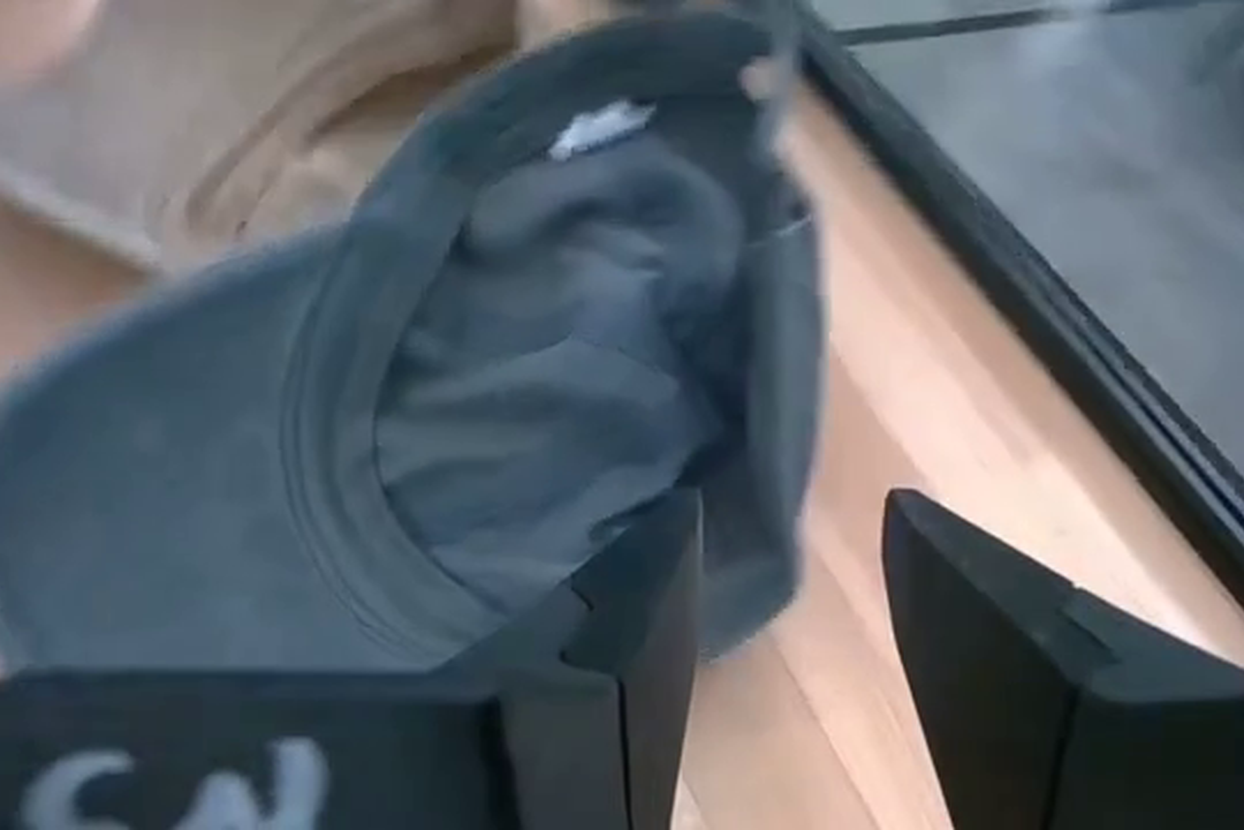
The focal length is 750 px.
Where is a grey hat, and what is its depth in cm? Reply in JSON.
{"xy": [337, 448], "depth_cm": 23.3}
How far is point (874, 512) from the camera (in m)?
0.299
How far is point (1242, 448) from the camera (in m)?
1.762
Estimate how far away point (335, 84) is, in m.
0.305
